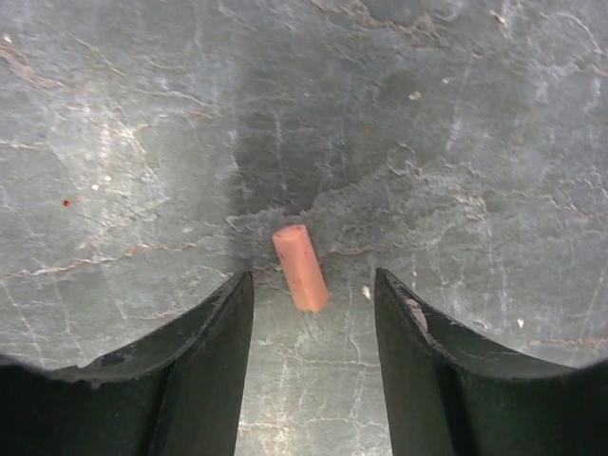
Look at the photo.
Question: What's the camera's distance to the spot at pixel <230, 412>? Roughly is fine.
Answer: 0.11 m

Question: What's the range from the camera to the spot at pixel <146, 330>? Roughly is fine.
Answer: 0.15 m

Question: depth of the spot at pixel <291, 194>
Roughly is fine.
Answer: 0.14 m

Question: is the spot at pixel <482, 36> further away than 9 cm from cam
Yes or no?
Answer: yes

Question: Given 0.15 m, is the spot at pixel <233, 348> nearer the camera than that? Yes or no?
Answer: yes

